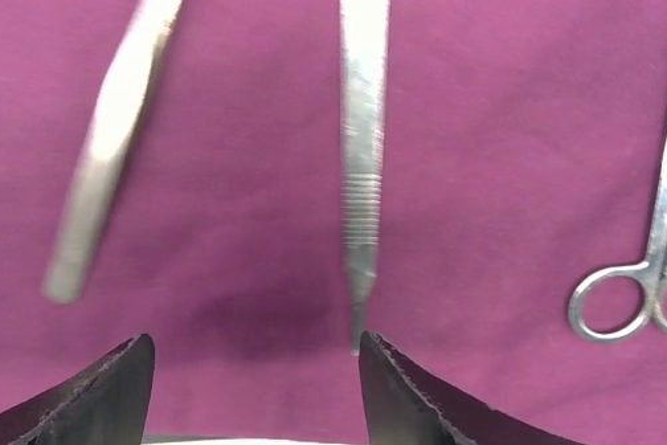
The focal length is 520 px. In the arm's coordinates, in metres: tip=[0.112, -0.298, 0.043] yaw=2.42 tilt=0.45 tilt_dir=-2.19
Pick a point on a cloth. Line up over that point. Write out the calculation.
Cloth: at (533, 58)
Going straight down, the gripper lands at: (264, 299)
Offset right in the picture ≈ 0.076 m
Offset up in the picture ≈ 0.077 m
Picture right, in the arm's axes = (cos(yaw), sin(yaw)) = (cos(2.42), sin(2.42)) = (-0.751, 0.661)
Picture up, in the arm's axes = (-sin(yaw), cos(yaw)) = (-0.661, -0.751)
Move = offset right × picture right + offset up × picture up = 0.076 × (-0.751, 0.661) + 0.077 × (-0.661, -0.751) = (-0.108, -0.008) m
New position = tip + move = (0.112, -0.298) + (-0.108, -0.008) = (0.004, -0.306) m
Length of the move = √((-0.108)² + (-0.008)²) = 0.108 m
Already lined up (within 0.02 m)? 0.108 ≥ 0.02, so no
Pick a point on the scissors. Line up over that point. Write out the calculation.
Scissors: at (657, 273)
Going straight down, the gripper lands at: (264, 299)
Offset right in the picture ≈ 0.128 m
Offset up in the picture ≈ 0.014 m
Picture right, in the arm's axes = (cos(yaw), sin(yaw)) = (cos(2.42), sin(2.42)) = (-0.751, 0.661)
Picture up, in the arm's axes = (-sin(yaw), cos(yaw)) = (-0.661, -0.751)
Move = offset right × picture right + offset up × picture up = 0.128 × (-0.751, 0.661) + 0.014 × (-0.661, -0.751) = (-0.105, 0.074) m
New position = tip + move = (0.112, -0.298) + (-0.105, 0.074) = (0.007, -0.224) m
Length of the move = √((-0.105)² + 0.074²) = 0.128 m
Already lined up (within 0.02 m)? 0.128 ≥ 0.02, so no
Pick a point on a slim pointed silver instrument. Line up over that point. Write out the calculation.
Slim pointed silver instrument: at (131, 74)
Going straight down, the gripper lands at: (264, 299)
Offset right in the picture ≈ -0.037 m
Offset up in the picture ≈ 0.072 m
Picture right, in the arm's axes = (cos(yaw), sin(yaw)) = (cos(2.42), sin(2.42)) = (-0.751, 0.661)
Picture up, in the arm's axes = (-sin(yaw), cos(yaw)) = (-0.661, -0.751)
Move = offset right × picture right + offset up × picture up = -0.037 × (-0.751, 0.661) + 0.072 × (-0.661, -0.751) = (-0.020, -0.079) m
New position = tip + move = (0.112, -0.298) + (-0.020, -0.079) = (0.092, -0.377) m
Length of the move = √((-0.020)² + (-0.079)²) = 0.081 m
Already lined up (within 0.02 m)? 0.081 ≥ 0.02, so no
